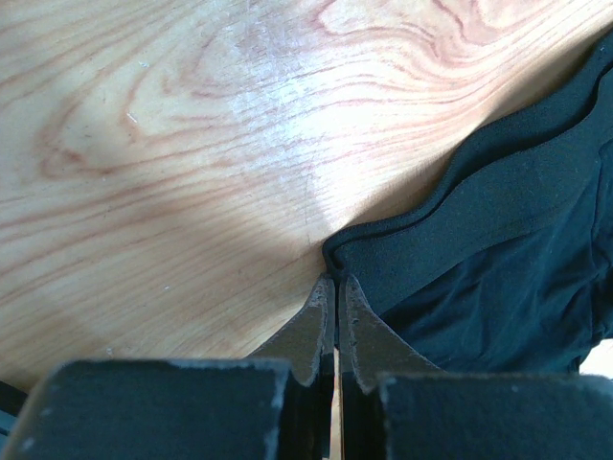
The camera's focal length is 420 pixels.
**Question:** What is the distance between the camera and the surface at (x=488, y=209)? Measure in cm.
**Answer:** Depth: 16.8cm.

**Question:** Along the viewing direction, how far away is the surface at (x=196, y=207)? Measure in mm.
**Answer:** Roughly 120mm from the viewpoint.

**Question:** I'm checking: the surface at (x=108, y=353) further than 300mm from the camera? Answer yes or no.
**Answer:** No

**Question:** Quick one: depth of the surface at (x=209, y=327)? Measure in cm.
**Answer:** It's 13.9cm away.

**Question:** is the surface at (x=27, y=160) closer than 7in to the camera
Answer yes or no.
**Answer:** Yes

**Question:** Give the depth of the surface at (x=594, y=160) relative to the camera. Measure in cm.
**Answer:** 18.1cm or so.

